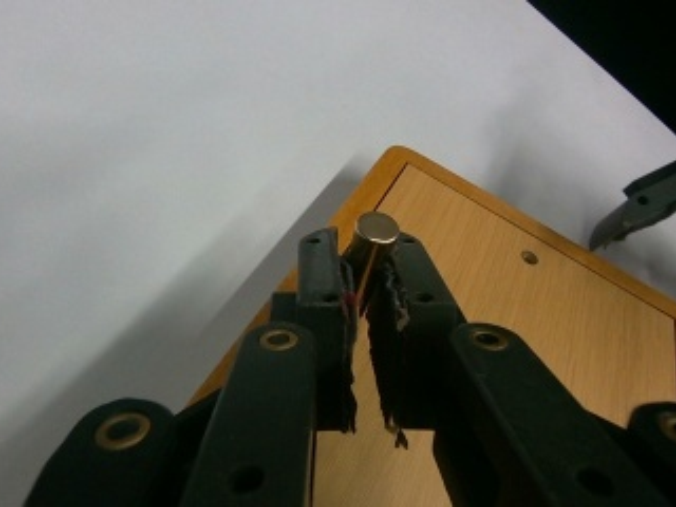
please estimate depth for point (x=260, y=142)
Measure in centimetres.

15.8 cm or so.

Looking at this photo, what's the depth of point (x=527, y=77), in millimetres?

It's 307 mm away.

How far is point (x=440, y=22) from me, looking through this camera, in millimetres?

I'd say 282 mm.

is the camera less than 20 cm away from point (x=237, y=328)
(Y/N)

Y.

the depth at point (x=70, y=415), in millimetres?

The depth is 93 mm.

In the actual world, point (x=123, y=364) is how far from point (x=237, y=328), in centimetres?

3.0 cm or so.

